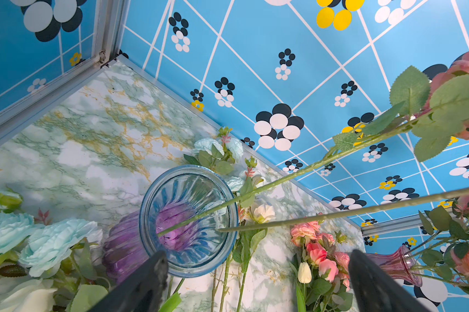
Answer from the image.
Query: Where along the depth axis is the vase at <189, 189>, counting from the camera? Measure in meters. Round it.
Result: About 0.22 m.
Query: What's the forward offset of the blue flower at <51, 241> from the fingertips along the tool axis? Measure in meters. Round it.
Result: About 0.09 m.
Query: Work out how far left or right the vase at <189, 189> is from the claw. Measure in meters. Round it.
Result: Left 0.08 m.
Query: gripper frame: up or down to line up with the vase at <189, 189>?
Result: Down.
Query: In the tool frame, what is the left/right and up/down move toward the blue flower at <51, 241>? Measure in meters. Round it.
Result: Left 0.24 m, then down 0.10 m.
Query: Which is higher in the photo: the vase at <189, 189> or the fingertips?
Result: The vase at <189, 189>.
